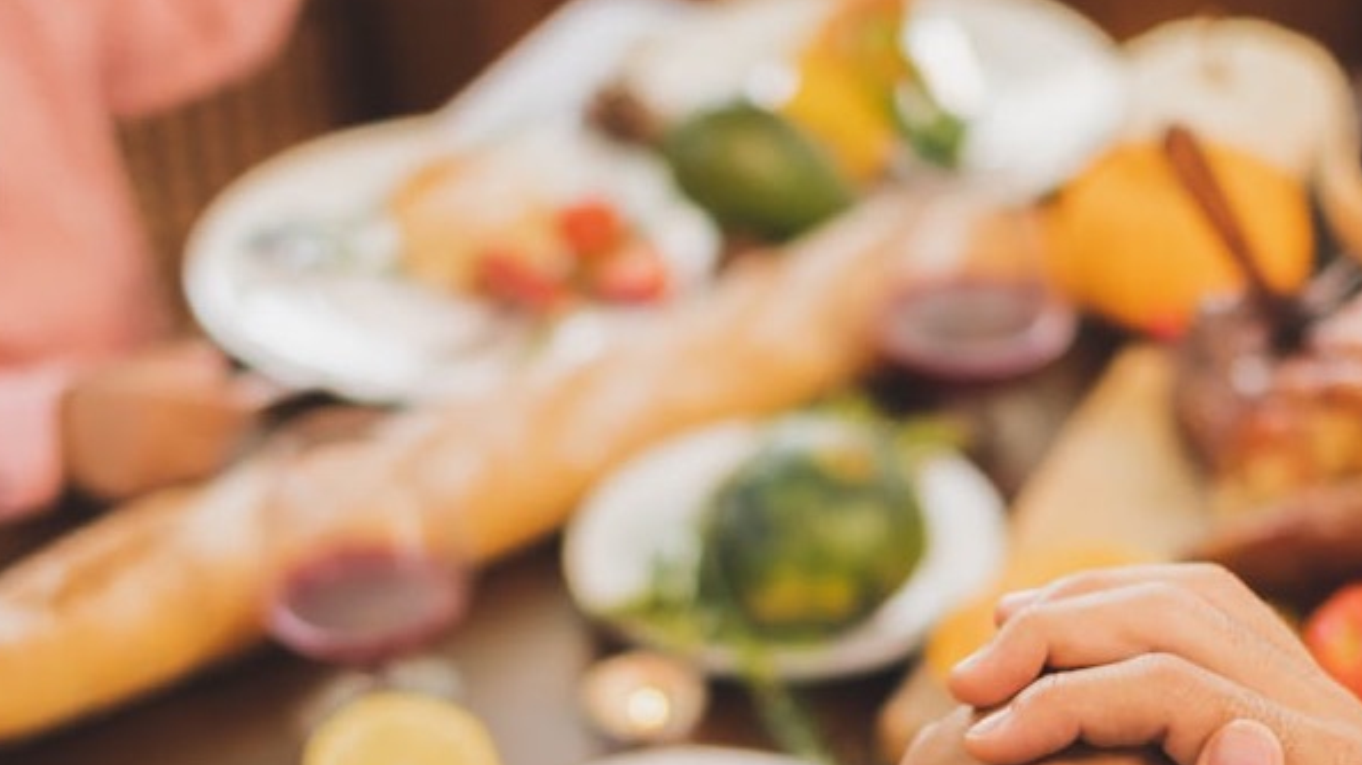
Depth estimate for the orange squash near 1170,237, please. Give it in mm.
~1353 mm
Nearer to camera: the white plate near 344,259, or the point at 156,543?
the point at 156,543
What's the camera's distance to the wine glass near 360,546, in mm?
~1227 mm
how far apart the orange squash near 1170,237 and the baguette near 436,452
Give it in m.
~0.340 m
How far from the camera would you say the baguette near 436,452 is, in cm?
~127.1 cm
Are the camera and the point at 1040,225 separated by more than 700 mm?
yep
